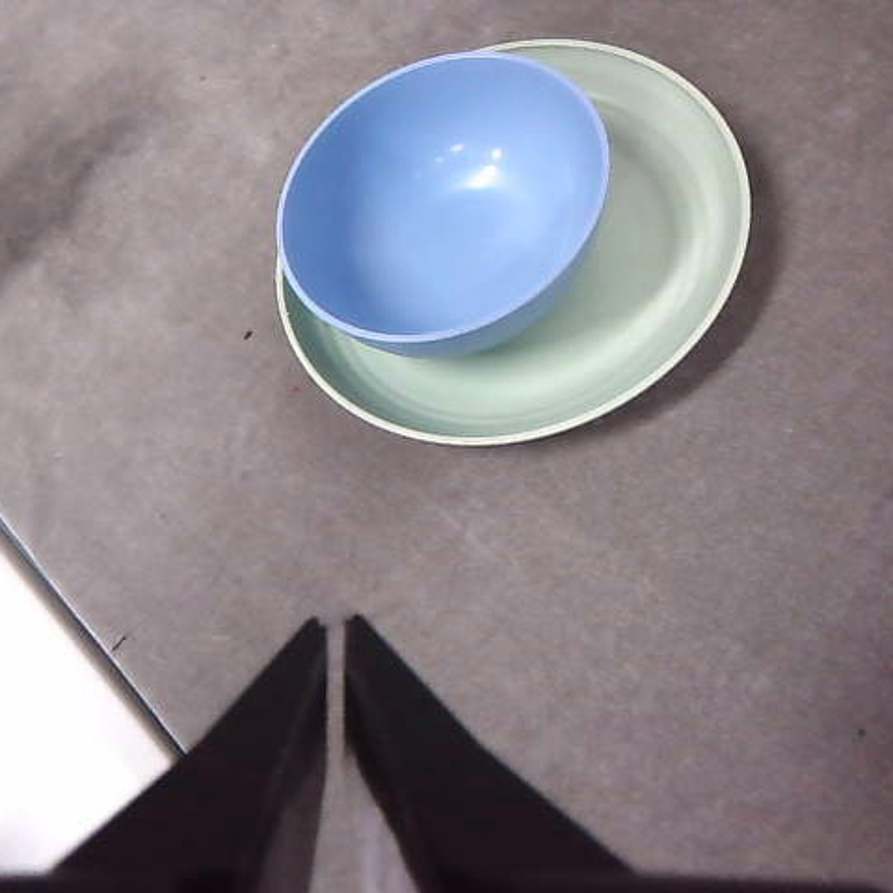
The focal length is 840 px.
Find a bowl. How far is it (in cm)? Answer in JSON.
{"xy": [441, 203], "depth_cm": 39.4}
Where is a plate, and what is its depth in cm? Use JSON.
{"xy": [653, 283], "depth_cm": 35.0}
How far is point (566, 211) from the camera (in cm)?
35.4
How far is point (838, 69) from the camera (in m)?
0.36
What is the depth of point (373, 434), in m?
0.37
